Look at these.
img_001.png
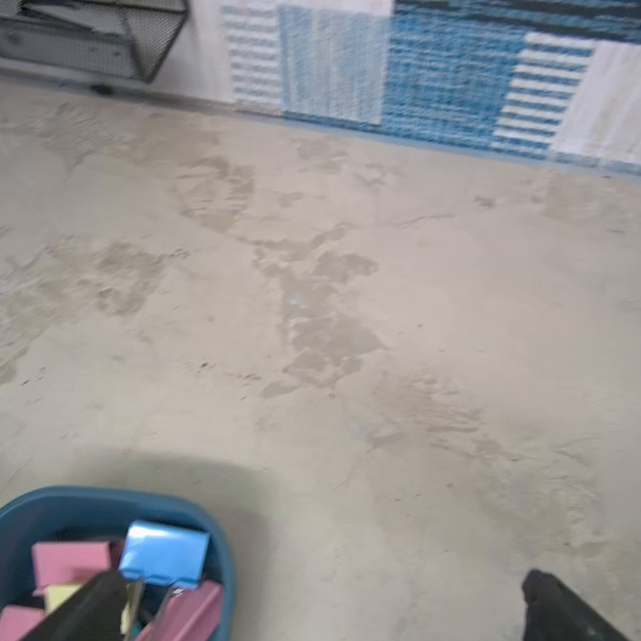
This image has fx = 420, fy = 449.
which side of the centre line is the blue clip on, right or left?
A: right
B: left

B

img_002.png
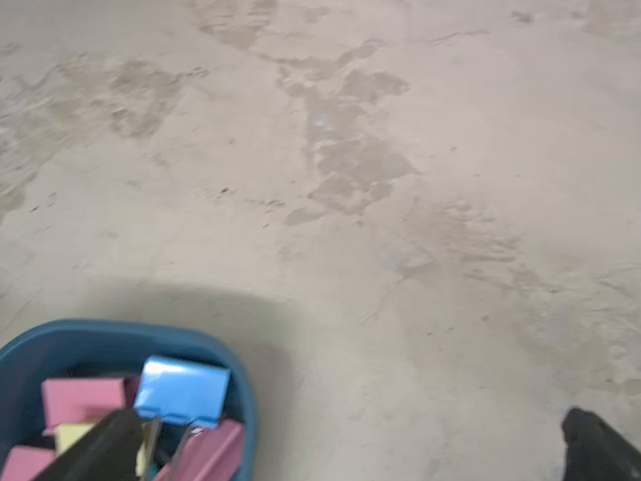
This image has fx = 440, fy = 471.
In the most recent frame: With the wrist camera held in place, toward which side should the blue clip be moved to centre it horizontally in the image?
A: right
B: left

A

